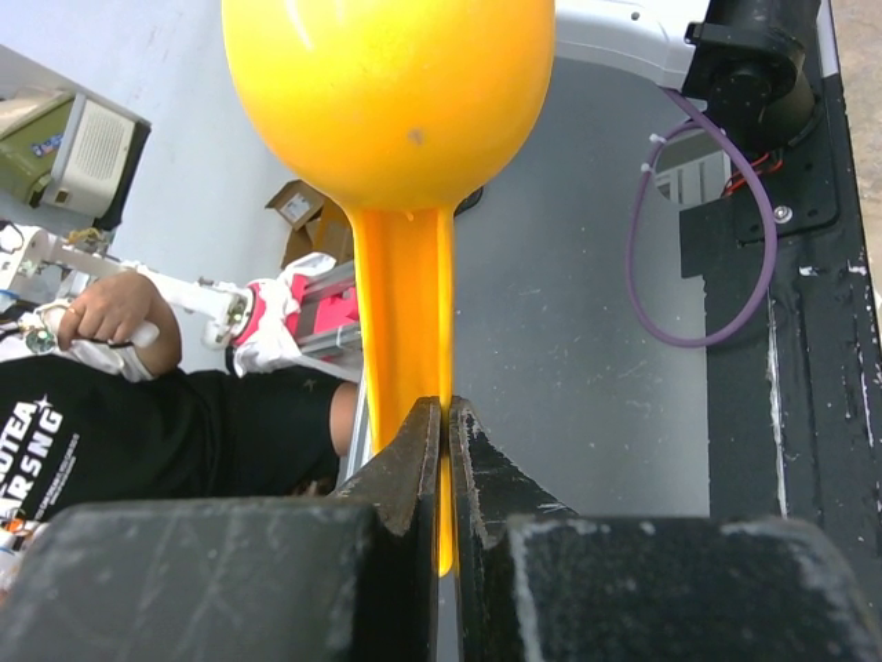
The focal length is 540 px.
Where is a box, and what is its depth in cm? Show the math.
Position in the image: (298, 200)
Edge pixels: (280, 189), (313, 216)
Size in the image = √((313 - 280)² + (216 - 189)²) = 43 px
Real size ≈ 17.1 cm
Distance from the camera = focal length × real size / size in the image = 540 × 17.1 / 43 = 214.7 cm
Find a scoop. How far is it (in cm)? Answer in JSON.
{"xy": [396, 104], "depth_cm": 8.0}
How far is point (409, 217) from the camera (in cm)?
10.7
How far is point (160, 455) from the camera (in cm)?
99.9
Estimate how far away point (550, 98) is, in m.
0.65
